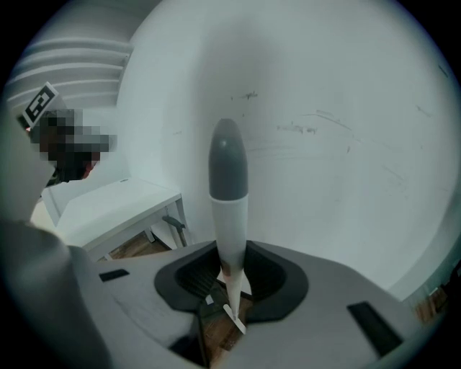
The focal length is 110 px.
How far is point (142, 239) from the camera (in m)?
1.019
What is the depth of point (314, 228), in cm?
24.2
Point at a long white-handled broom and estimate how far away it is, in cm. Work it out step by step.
Position in the image: (228, 216)
Endpoints: (213, 219), (247, 218)
Span in the image = √((247 - 213)² + (219 - 218)²) = 34 px
Real span ≈ 2.5 cm
Distance from the camera = focal length × real span / span in the image = 110 × 2.5 / 34 = 8.1 cm
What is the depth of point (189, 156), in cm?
37.0
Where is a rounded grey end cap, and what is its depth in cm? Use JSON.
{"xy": [227, 161], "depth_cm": 6.2}
